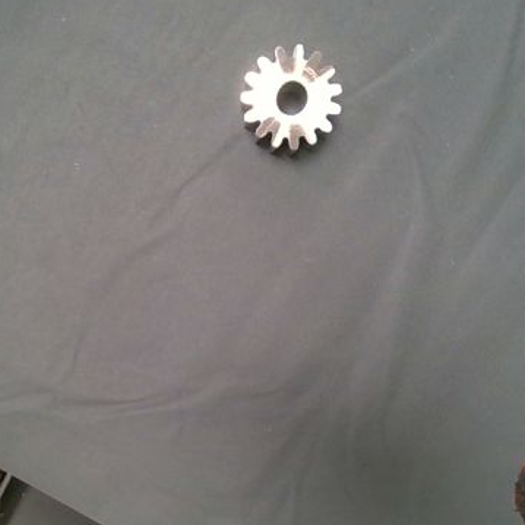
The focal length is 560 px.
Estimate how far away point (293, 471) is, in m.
0.365
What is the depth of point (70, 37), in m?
0.309
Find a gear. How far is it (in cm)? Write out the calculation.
Pixel: (288, 95)
Opposite edges: (255, 125), (329, 66)
Apparent size = sqrt((329 - 255)**2 + (125 - 66)**2) = 95 px
True size ~ 4.8 cm
Depth = focal length * true size / apparent size = 560 * 4.8 / 95 = 28.3 cm
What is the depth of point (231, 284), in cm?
33.9
